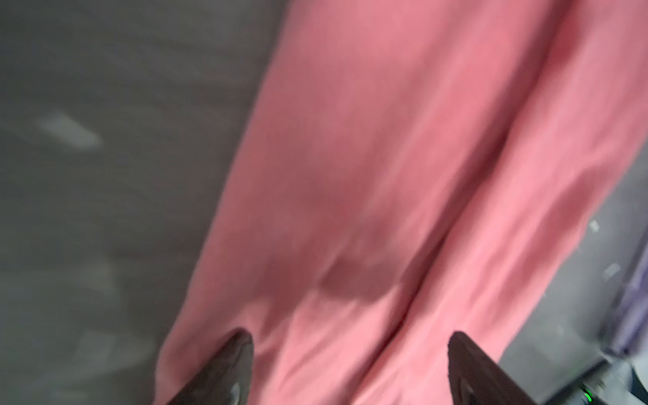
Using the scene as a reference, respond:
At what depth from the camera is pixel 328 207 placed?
94 mm

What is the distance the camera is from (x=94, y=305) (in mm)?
77

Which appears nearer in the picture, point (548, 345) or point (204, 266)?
point (204, 266)

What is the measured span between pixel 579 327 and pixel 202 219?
1.291ft

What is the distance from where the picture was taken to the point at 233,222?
3.33 inches

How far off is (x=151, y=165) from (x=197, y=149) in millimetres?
11

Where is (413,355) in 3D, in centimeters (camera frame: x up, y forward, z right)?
(-8.3, 14.4, 5.2)

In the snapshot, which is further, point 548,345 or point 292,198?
point 548,345

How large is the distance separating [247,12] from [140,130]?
0.038 m

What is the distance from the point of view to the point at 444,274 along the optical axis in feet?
0.410

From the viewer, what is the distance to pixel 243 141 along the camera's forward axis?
7.7 centimetres

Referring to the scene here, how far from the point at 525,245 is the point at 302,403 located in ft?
0.469

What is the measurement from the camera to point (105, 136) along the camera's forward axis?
0.066 metres

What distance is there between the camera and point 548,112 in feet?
0.286

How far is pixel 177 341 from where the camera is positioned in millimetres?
90

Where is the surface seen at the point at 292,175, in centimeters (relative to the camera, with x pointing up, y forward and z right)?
(0.9, 8.6, -1.0)

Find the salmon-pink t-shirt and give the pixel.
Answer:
(388, 161)
